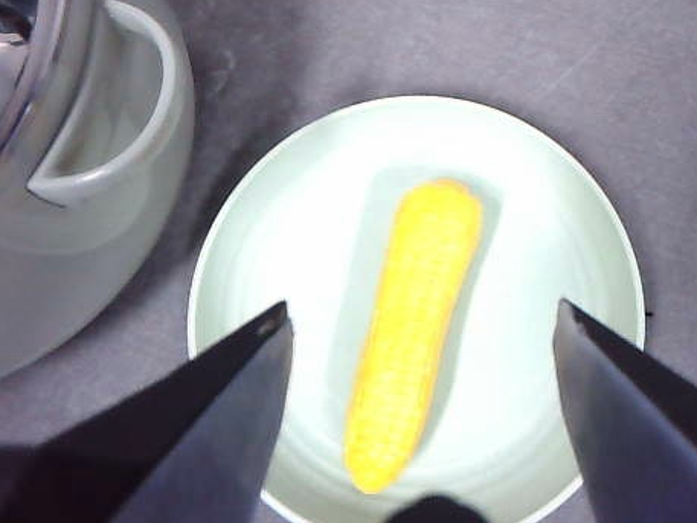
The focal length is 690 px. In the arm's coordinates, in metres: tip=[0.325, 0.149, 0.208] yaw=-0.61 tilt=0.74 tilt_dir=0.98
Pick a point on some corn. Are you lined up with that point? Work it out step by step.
Corn: at (415, 324)
Going straight down, the gripper lands at: (427, 387)
Offset right in the picture ≈ -0.005 m
Offset up in the picture ≈ 0.025 m
Picture right, in the arm's axes = (cos(yaw), sin(yaw)) = (cos(-0.61), sin(-0.61)) = (0.820, -0.573)
Picture up, in the arm's axes = (-sin(yaw), cos(yaw)) = (0.573, 0.820)
Move = offset right × picture right + offset up × picture up = -0.005 × (0.820, -0.573) + 0.025 × (0.573, 0.820) = (0.010, 0.023) m
Goal = tip + move = (0.325, 0.149) + (0.010, 0.023) = (0.335, 0.172) m
Distance to move = √(0.010² + 0.023²) = 0.025 m
Lined up (within 0.02 m)? 0.025 ≥ 0.02, so no
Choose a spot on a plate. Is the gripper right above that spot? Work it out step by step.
Plate: at (580, 232)
Going straight down, the gripper lands at: (427, 387)
Offset right in the picture ≈ 0.072 m
Offset up in the picture ≈ 0.072 m
Picture right, in the arm's axes = (cos(yaw), sin(yaw)) = (cos(-0.61), sin(-0.61)) = (0.820, -0.573)
Picture up, in the arm's axes = (-sin(yaw), cos(yaw)) = (0.573, 0.820)
Move = offset right × picture right + offset up × picture up = 0.072 × (0.820, -0.573) + 0.072 × (0.573, 0.820) = (0.100, 0.018) m
Goal = tip + move = (0.325, 0.149) + (0.100, 0.018) = (0.425, 0.167) m
Distance to move = √(0.100² + 0.018²) = 0.102 m
Lined up (within 0.02 m)? 0.102 ≥ 0.02, so no
